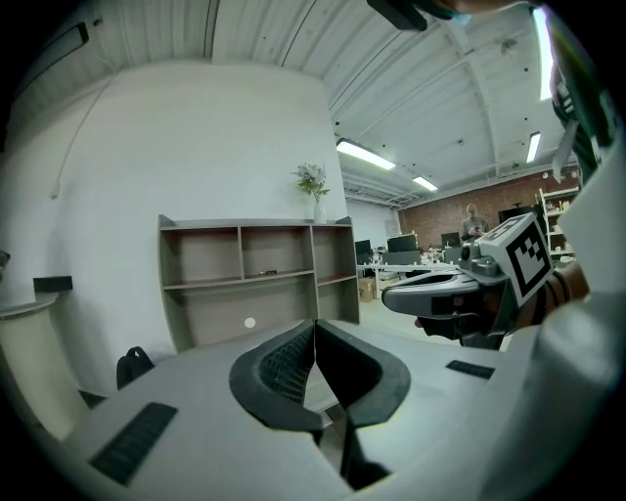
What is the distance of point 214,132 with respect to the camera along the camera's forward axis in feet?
2.109

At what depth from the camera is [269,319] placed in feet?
2.358

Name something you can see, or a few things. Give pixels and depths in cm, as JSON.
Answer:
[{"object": "flower vase", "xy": [313, 187], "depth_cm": 72.9}]

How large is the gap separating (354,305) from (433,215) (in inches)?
216.27

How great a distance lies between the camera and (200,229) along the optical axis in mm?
526

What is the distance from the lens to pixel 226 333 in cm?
61.8

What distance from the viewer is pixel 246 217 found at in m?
0.713

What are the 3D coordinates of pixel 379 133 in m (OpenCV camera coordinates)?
(1.188, -2.091, 2.140)

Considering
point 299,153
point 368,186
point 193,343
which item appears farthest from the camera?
point 368,186

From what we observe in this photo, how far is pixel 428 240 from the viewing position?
14.637 feet

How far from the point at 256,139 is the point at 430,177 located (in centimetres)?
491.2

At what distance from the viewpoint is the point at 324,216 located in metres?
0.791

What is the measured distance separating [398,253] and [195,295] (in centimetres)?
313.2

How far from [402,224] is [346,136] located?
413.1 cm

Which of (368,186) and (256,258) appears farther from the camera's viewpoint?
(368,186)

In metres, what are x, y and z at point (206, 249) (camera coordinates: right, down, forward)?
(-0.503, -0.001, 0.615)

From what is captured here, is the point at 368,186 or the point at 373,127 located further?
the point at 368,186

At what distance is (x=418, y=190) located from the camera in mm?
4210
